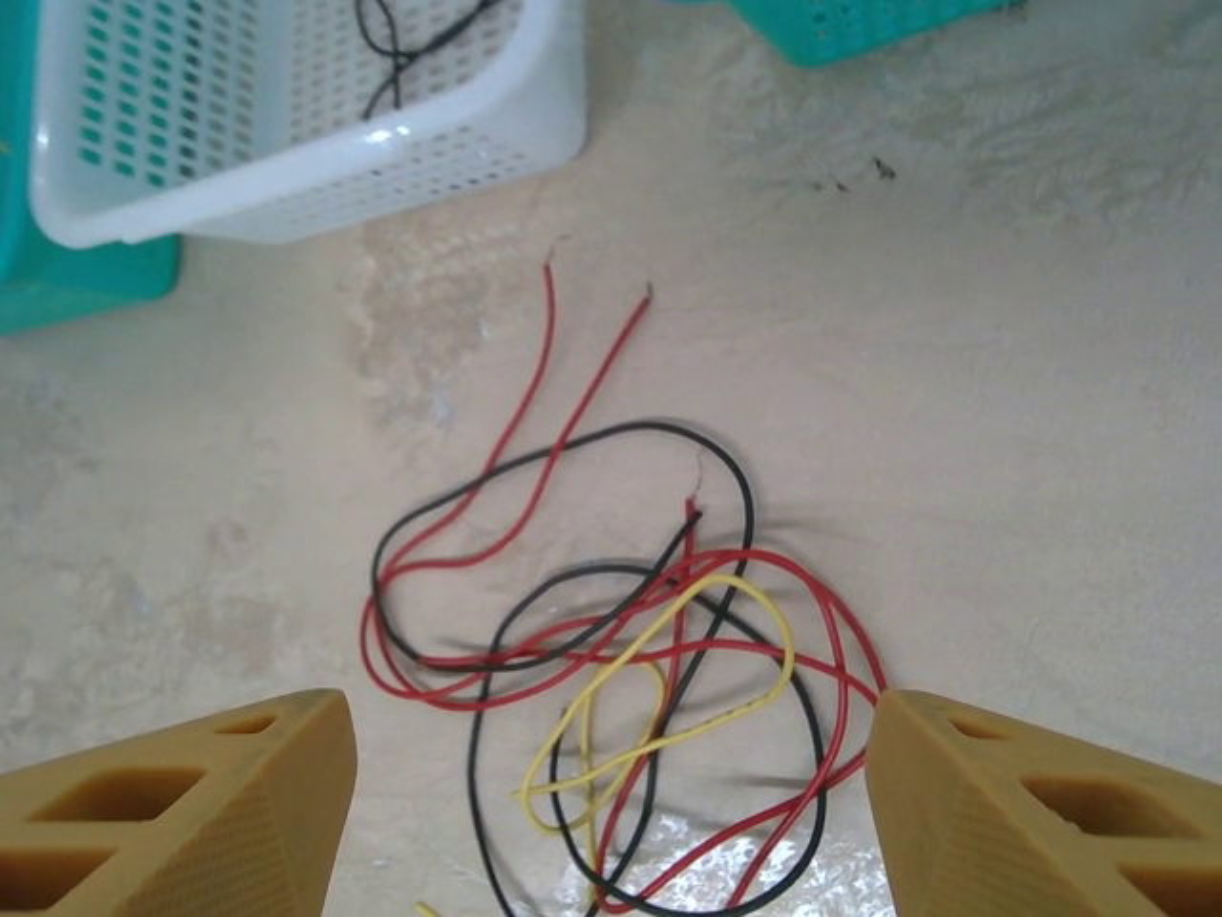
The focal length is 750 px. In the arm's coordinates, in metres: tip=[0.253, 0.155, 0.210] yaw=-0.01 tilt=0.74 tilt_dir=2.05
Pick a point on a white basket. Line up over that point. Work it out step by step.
White basket: at (197, 115)
Going straight down, the gripper lands at: (826, 636)
Offset right in the picture ≈ -0.300 m
Offset up in the picture ≈ 0.257 m
Picture right, in the arm's axes = (cos(yaw), sin(yaw)) = (cos(-0.01), sin(-0.01)) = (1.000, -0.010)
Picture up, in the arm's axes = (-sin(yaw), cos(yaw)) = (0.010, 1.000)
Move = offset right * picture right + offset up * picture up = -0.300 * (1.000, -0.010) + 0.257 * (0.010, 1.000) = (-0.297, 0.260) m
New position = tip + move = (0.253, 0.155) + (-0.297, 0.260) = (-0.044, 0.415) m
Distance to move = sqrt((-0.297)^2 + 0.260^2) = 0.395 m
Lined up already (within 0.02 m)? 0.395 >= 0.02, so no
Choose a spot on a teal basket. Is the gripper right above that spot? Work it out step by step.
Teal basket: at (48, 281)
Going straight down, the gripper lands at: (826, 636)
Offset right in the picture ≈ -0.353 m
Offset up in the picture ≈ 0.162 m
Picture right, in the arm's axes = (cos(yaw), sin(yaw)) = (cos(-0.01), sin(-0.01)) = (1.000, -0.010)
Picture up, in the arm's axes = (-sin(yaw), cos(yaw)) = (0.010, 1.000)
Move = offset right * picture right + offset up * picture up = -0.353 * (1.000, -0.010) + 0.162 * (0.010, 1.000) = (-0.351, 0.166) m
New position = tip + move = (0.253, 0.155) + (-0.351, 0.166) = (-0.098, 0.321) m
Distance to move = sqrt((-0.351)^2 + 0.166^2) = 0.388 m
Lined up (within 0.02 m)? 0.388 >= 0.02, so no
